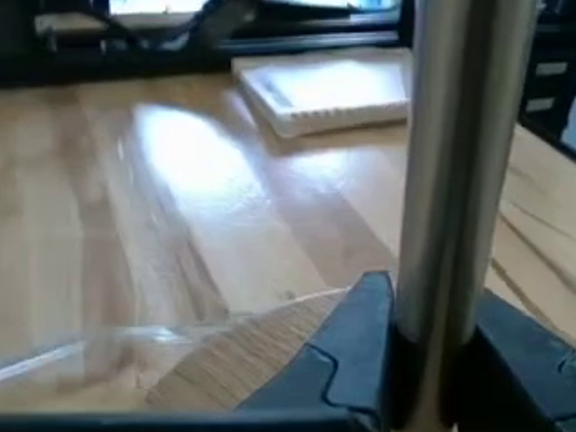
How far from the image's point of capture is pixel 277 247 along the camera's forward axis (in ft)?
1.042

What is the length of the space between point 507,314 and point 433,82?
0.128ft

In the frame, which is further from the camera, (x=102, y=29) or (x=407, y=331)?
(x=102, y=29)

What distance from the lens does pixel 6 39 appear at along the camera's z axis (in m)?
0.452

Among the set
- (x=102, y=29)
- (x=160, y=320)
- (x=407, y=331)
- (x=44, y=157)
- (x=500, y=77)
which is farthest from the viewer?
(x=102, y=29)

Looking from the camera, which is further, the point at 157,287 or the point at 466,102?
the point at 157,287

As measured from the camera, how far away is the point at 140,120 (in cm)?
42.9

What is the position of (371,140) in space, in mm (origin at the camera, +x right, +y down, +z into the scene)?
(61, -54, 419)

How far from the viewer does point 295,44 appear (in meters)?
0.522

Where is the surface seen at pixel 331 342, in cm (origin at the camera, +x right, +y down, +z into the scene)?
(0.6, 1.6, 7.6)

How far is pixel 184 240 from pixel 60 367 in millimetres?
93

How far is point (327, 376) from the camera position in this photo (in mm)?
67

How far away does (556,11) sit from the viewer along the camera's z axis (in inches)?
25.71

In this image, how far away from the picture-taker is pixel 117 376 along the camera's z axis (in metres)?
0.247

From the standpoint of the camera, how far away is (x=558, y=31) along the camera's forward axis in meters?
0.614

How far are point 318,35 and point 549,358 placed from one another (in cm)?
51.7

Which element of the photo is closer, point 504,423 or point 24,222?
point 504,423

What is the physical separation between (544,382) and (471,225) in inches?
0.75

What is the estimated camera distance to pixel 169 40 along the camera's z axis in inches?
19.56

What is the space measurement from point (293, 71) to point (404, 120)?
10.3 centimetres

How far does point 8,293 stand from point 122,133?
159mm

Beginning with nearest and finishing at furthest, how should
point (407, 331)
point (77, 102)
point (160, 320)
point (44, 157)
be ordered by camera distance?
point (407, 331)
point (160, 320)
point (44, 157)
point (77, 102)

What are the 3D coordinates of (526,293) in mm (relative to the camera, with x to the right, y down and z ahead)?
(123, 40, 292)
